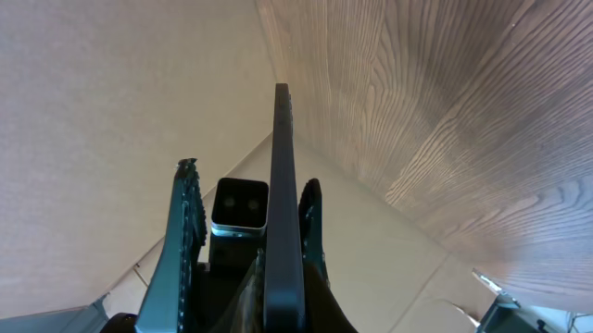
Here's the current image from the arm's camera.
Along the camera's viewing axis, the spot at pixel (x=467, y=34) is 30.3 cm out.
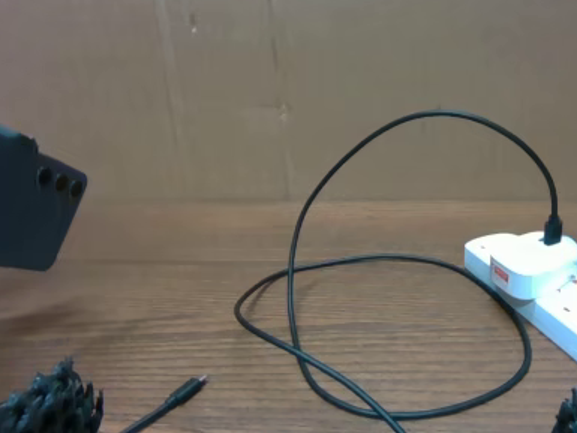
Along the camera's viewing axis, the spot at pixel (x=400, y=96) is 56.4 cm out.
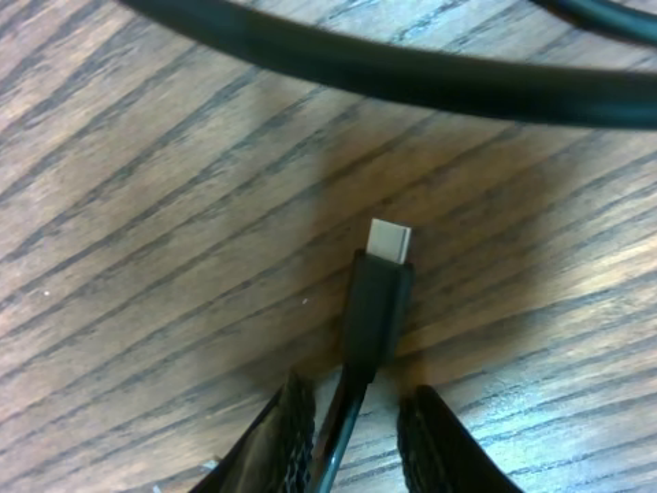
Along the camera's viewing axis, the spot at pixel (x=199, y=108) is 8.8 cm out.
